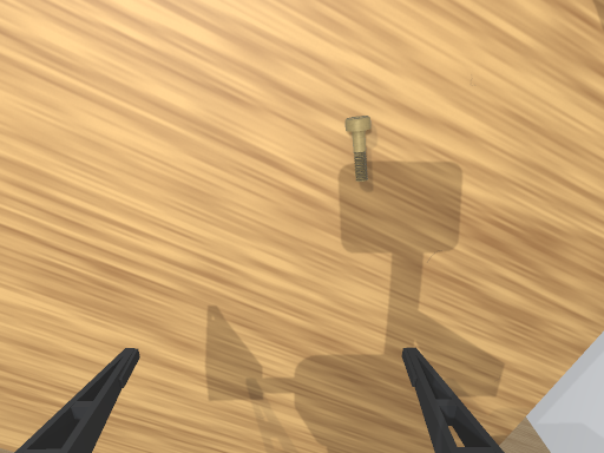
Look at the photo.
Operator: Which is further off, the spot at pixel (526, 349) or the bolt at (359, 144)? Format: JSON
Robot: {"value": "spot at pixel (526, 349)"}
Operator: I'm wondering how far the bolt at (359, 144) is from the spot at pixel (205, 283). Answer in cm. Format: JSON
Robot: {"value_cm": 11}
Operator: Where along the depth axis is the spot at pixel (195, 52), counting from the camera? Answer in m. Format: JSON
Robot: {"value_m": 0.16}
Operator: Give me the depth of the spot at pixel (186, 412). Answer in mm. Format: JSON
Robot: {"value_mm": 236}
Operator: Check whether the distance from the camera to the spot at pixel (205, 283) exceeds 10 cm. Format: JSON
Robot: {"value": true}
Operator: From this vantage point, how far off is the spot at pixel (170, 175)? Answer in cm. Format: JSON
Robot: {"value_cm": 18}
